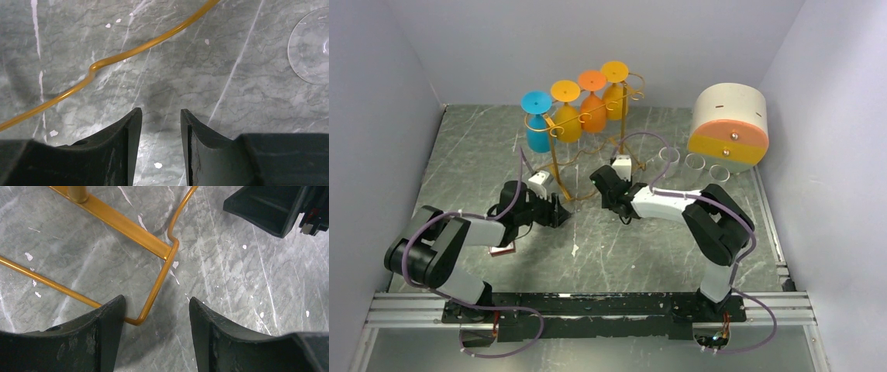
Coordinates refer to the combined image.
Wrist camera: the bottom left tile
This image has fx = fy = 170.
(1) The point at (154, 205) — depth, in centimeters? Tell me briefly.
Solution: Looking through the camera, the point at (154, 205) is about 18.0 cm away.
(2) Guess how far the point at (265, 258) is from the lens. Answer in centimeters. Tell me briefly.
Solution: The distance from the camera to the point at (265, 258) is 24.1 cm.
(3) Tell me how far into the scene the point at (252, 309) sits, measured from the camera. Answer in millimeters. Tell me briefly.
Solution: Relative to the camera, the point at (252, 309) sits at a depth of 217 mm.
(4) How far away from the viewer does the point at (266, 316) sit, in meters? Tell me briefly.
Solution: In camera coordinates, the point at (266, 316) has a depth of 0.226 m.
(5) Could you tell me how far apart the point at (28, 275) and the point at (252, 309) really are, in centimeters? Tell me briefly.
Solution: The real-world distance between the point at (28, 275) and the point at (252, 309) is approximately 24.0 cm.
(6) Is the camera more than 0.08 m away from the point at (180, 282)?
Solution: yes
